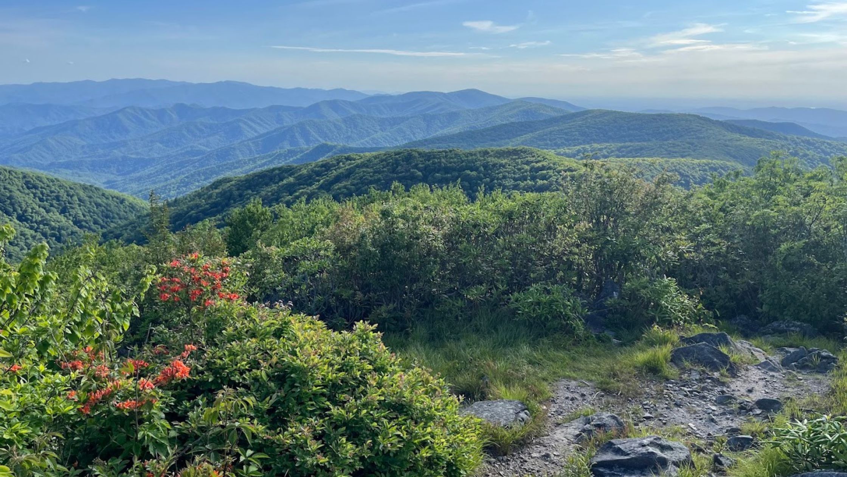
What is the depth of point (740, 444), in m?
4.598
